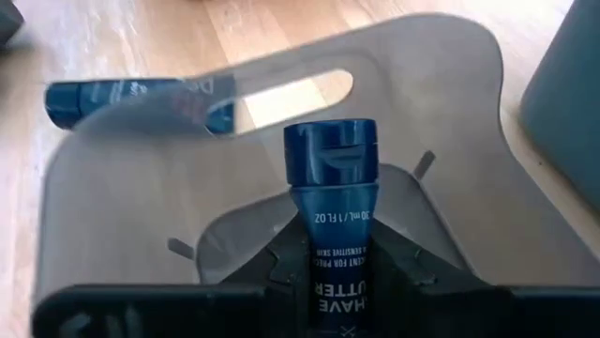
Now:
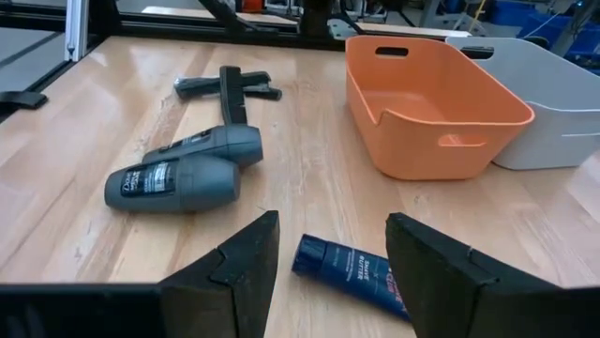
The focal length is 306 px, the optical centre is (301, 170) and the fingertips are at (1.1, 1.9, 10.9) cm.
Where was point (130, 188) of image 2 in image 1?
out of view
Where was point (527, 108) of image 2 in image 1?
out of view
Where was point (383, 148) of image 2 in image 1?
out of view
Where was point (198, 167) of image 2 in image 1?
out of view
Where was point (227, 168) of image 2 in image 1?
out of view
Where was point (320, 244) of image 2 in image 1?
[70, 87]
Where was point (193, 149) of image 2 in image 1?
out of view
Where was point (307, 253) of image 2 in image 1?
[58, 100]
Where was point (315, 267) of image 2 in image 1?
[73, 110]
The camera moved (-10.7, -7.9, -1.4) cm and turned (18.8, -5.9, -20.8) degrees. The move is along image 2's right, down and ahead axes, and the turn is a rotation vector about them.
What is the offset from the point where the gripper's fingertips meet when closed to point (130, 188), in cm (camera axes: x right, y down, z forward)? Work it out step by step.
Same point in image 1: out of view, so can't triangulate
Depth by eye ~ 23.4 cm
Right of the camera = (x - centre x) * depth / focal length = (130 - 301) * 23.4 / 306 = -13.1 cm
Down from the camera = (y - centre y) * depth / focal length = (188 - 170) * 23.4 / 306 = 1.4 cm
Offset = (right, down, depth) - fingertips = (-13.1, 1.4, 23.4) - (1.1, 1.9, 10.9) = (-14.2, -0.5, 12.5) cm
Between the fingers? no
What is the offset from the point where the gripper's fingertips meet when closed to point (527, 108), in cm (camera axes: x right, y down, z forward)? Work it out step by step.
Same point in image 1: out of view, so can't triangulate
Depth by eye ~ 27.3 cm
Right of the camera ~ 20.5 cm
Down from the camera ~ -5.6 cm
Offset = (right, down, depth) - fingertips = (20.5, -5.6, 27.3) - (1.1, 1.9, 10.9) = (19.4, -7.5, 16.4) cm
Between the fingers? no
